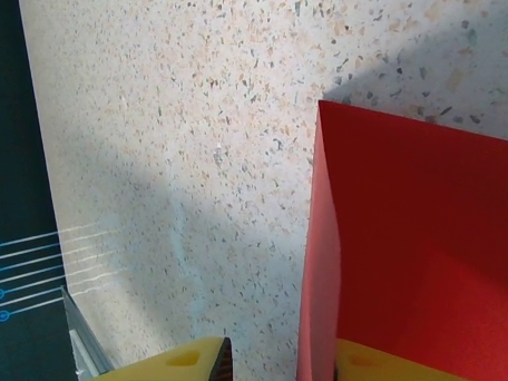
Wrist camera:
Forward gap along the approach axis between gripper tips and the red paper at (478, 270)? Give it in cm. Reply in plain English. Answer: Ignoring sideways offset, the red paper at (478, 270) is ahead of the fingertips along the gripper's axis by 1.6 cm.
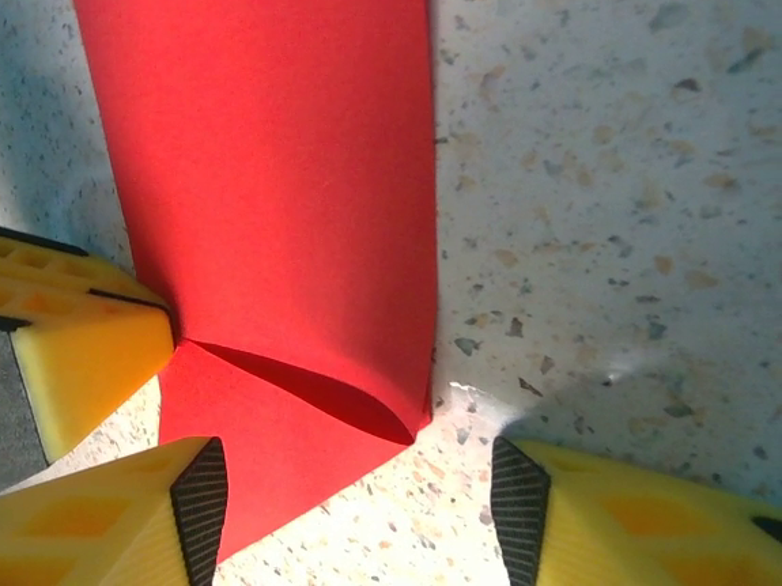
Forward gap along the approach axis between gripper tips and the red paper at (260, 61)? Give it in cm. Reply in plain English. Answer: Ignoring sideways offset, the red paper at (260, 61) is ahead of the fingertips along the gripper's axis by 4.0 cm.
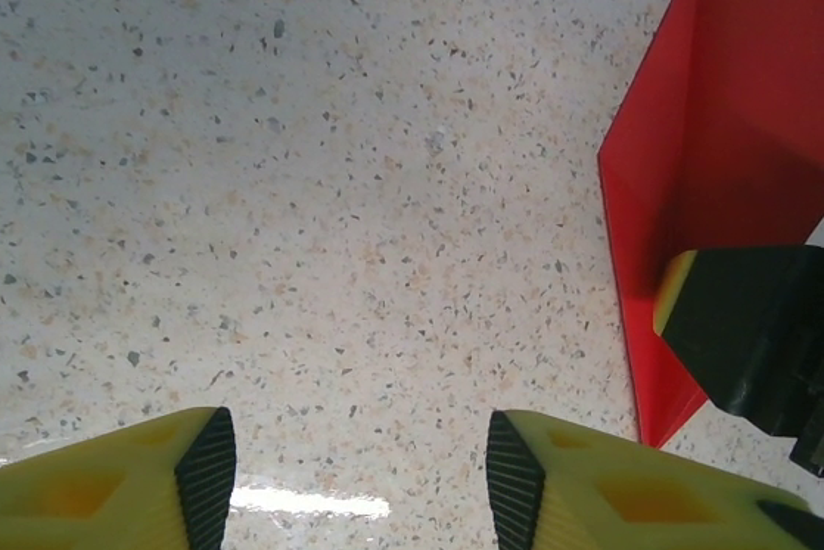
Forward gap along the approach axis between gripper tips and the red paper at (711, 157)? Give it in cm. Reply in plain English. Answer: Ignoring sideways offset, the red paper at (711, 157) is ahead of the fingertips along the gripper's axis by 16.5 cm.
